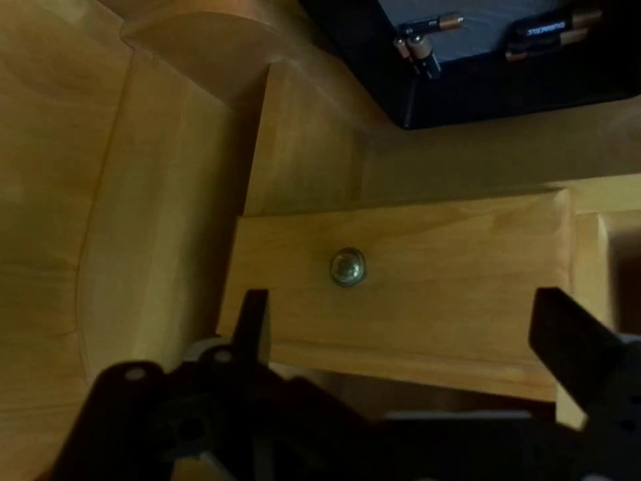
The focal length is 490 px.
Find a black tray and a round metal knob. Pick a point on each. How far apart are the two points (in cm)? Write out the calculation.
Black tray: at (523, 100), depth ≈ 35.0 cm
Round metal knob: at (348, 267), depth ≈ 25.7 cm
Gap across the image ≈ 17.4 cm
Depth gap = 35.0 - 25.7 = 9.3 cm
Total distance = √(gap across the image² + depth gap²) = √(17.4² + 9.3²) = 19.7 cm
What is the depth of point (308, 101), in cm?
40.9
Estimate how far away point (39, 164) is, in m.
0.34
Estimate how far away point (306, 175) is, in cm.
39.9
